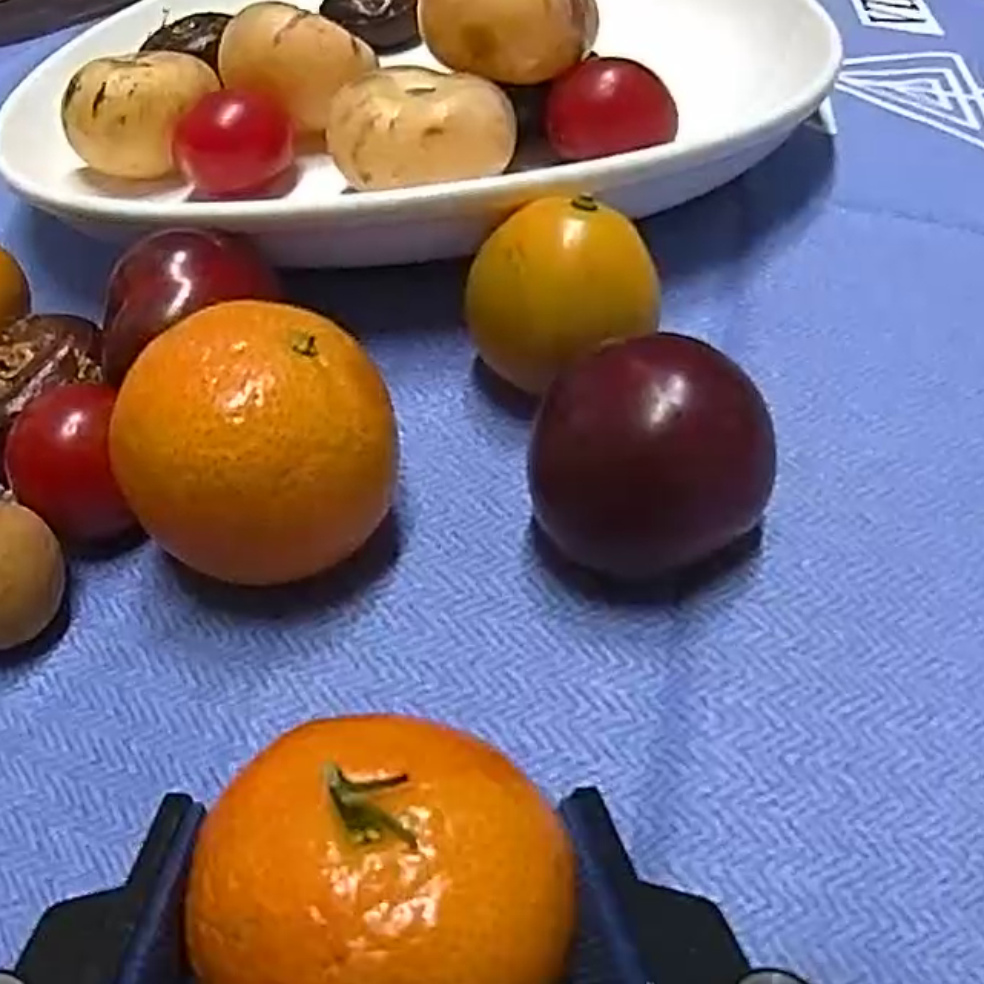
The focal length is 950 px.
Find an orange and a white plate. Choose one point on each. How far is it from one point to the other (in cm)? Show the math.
Orange: pixel (378, 881), depth ≈ 9.0 cm
White plate: pixel (745, 51), depth ≈ 24.8 cm
Offset in the image plane ≈ 23.1 cm
Depth offset = 24.8 − 9.0 = 15.8 cm
Total distance = √(offset in the image plane² + depth offset²) = √(23.1² + 15.8²) = 28.0 cm
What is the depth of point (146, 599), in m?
0.169
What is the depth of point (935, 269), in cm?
19.1
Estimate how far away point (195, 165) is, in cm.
22.5
